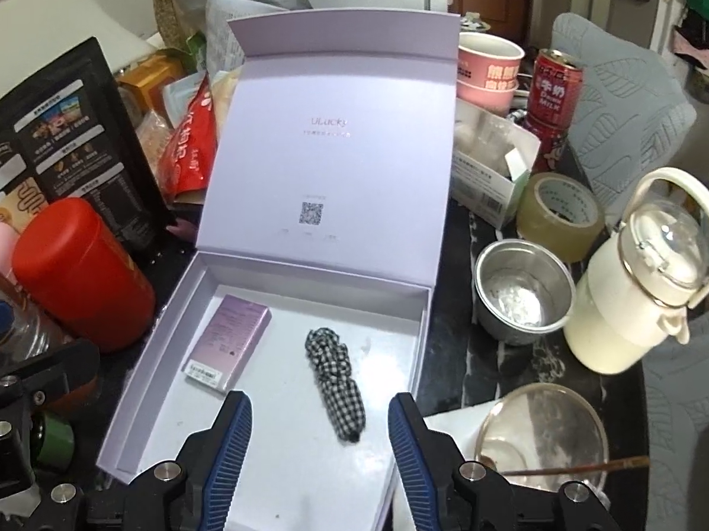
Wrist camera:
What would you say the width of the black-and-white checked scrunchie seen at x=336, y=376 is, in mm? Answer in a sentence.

The width of the black-and-white checked scrunchie seen at x=336, y=376 is 29 millimeters.

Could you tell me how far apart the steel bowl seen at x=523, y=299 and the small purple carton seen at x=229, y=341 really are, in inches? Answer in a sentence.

The actual distance between the steel bowl seen at x=523, y=299 and the small purple carton seen at x=229, y=341 is close to 11.1 inches.

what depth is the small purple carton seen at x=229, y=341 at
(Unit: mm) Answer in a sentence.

The camera is separated from the small purple carton seen at x=229, y=341 by 320 millimeters.

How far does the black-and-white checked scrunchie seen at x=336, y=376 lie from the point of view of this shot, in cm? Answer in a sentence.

The z-distance from the camera to the black-and-white checked scrunchie seen at x=336, y=376 is 28.1 centimeters.

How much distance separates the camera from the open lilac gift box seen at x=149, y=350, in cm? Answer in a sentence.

Looking through the camera, the open lilac gift box seen at x=149, y=350 is about 28.8 centimeters away.

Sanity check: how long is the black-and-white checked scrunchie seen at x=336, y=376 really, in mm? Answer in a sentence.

The estimate for the length of the black-and-white checked scrunchie seen at x=336, y=376 is 99 millimeters.

